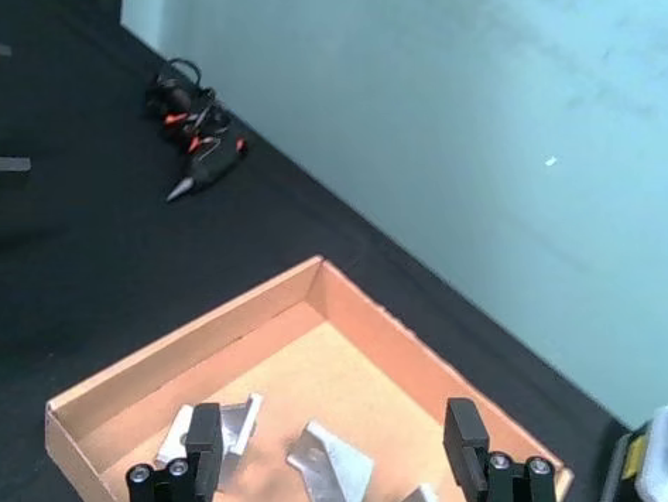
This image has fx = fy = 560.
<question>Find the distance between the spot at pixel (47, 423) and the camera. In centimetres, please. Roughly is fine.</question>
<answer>The camera is 25cm from the spot at pixel (47, 423).</answer>
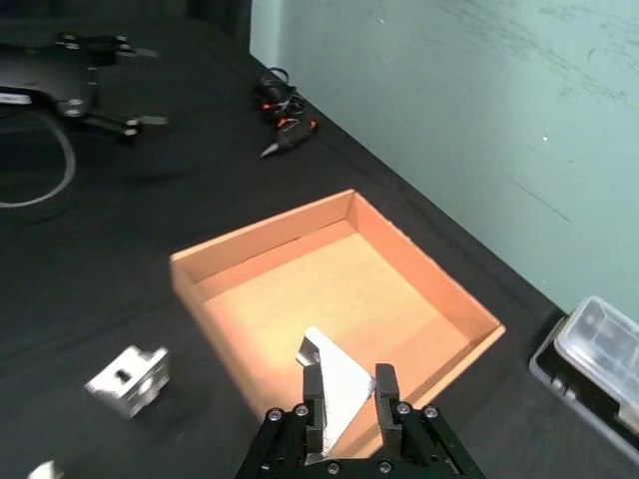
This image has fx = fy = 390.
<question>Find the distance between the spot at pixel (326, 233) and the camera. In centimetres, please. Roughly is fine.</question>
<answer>The camera is 42cm from the spot at pixel (326, 233).</answer>
